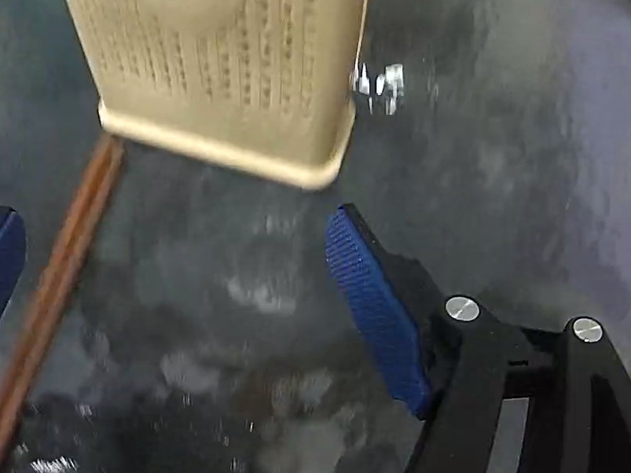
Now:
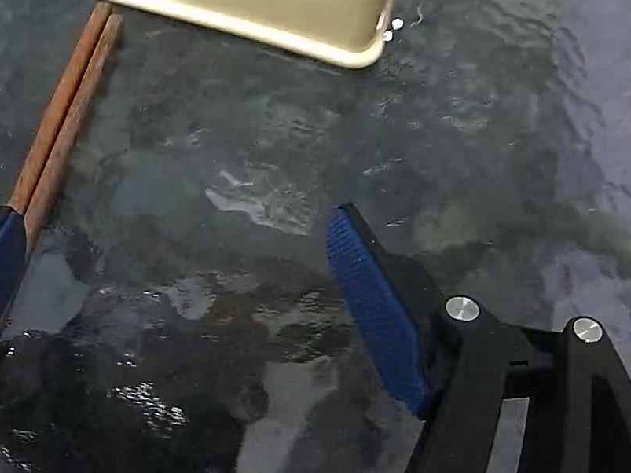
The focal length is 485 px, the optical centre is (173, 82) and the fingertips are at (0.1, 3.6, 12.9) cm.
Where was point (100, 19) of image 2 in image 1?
[107, 144]
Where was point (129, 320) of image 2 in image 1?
[137, 388]
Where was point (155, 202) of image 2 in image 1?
[154, 294]
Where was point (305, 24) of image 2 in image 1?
[271, 150]
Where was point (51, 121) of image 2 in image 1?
[69, 232]
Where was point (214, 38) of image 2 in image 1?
[200, 161]
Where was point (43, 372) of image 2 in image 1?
[69, 428]
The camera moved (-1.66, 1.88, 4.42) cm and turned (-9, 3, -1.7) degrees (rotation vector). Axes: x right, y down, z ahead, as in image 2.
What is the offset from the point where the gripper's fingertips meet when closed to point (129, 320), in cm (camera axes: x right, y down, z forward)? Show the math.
Same point in image 1: (137, 388)
Lens distortion: too large to triangulate
Estimated depth ≈ 12.6 cm
Right of the camera ≈ -1.3 cm
Down from the camera ≈ 6.8 cm
Offset = (right, down, depth) - fingertips = (-1.3, 6.8, 12.6) - (0.1, 3.6, 12.9) = (-1.4, 3.2, -0.3) cm
Would the fingertips close on that exact spot? no
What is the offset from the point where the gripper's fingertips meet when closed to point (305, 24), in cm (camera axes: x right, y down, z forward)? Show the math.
Same point in image 1: (271, 150)
Lens distortion: small
With the camera's turn undone = (271, 150) rotated by (9, -3, 1.7) degrees = (243, 76)
Disparity in x = 243 - 305 = -62 px
Pixels from centre = 243 - 173 = 70 px
Depth = (focal length × move right - pixels from centre × move ahead) / disparity = (485 × (-1.66) - 70 × 4.42) / (-62) = (-805.1 - 309.4) / (-62) = -1114.5 / (-62) = 18.0 cm
Right of the camera = (x - centre x) × depth / focal length = (305 - 173) × 18.0 / 485 = 4.9 cm
Down from the camera = (y - centre y) × depth / focal length = (24 - 82) × 18.0 / 485 = -2.2 cm
Offset = (right, down, depth) - fingertips = (4.9, -2.2, 18.0) - (0.1, 3.6, 12.9) = (4.8, -5.8, 5.1) cm
Would the fingertips close on that exact spot? no
